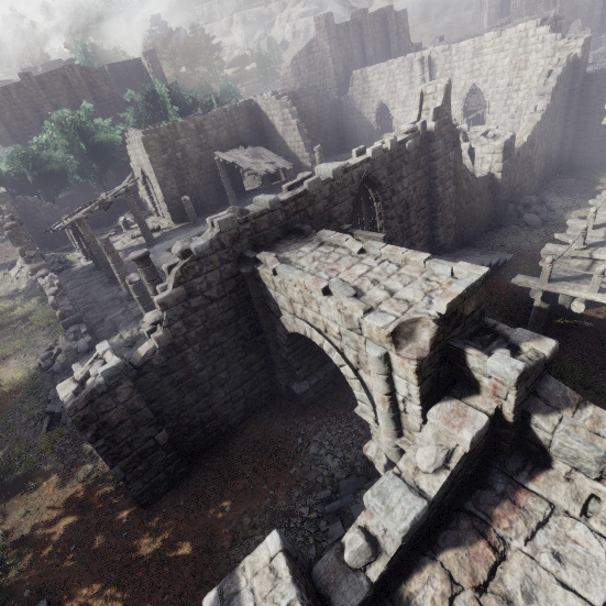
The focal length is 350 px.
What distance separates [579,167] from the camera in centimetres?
2347

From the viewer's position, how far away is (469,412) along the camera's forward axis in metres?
5.88

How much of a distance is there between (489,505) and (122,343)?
13425 mm

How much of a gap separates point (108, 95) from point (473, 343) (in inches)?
1928

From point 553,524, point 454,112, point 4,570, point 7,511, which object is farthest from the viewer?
point 454,112

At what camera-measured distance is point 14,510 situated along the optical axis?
10.0 meters

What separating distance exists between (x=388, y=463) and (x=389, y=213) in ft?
28.5

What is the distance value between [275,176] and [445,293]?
1128 inches

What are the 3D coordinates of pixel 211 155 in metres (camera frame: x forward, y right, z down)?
(27.69, -7.34, -11.92)

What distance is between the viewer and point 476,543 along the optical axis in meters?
5.51

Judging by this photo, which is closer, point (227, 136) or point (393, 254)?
point (393, 254)

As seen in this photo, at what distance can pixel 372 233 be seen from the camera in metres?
9.58

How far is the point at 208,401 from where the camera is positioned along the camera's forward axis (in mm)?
10090

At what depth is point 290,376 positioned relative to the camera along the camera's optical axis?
11105 mm

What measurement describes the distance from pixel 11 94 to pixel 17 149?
10709 millimetres

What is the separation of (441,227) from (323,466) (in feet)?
35.8

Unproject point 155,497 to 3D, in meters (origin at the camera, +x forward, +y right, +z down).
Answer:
(9.44, -3.84, 5.05)

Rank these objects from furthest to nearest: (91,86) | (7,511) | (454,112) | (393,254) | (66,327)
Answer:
(91,86) > (454,112) > (66,327) > (7,511) > (393,254)

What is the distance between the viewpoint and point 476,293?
6.17 meters

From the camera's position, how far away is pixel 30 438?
1230 cm

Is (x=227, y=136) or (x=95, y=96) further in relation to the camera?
(x=95, y=96)

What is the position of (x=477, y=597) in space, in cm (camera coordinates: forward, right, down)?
(503, 238, 399)

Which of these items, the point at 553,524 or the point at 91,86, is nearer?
the point at 553,524
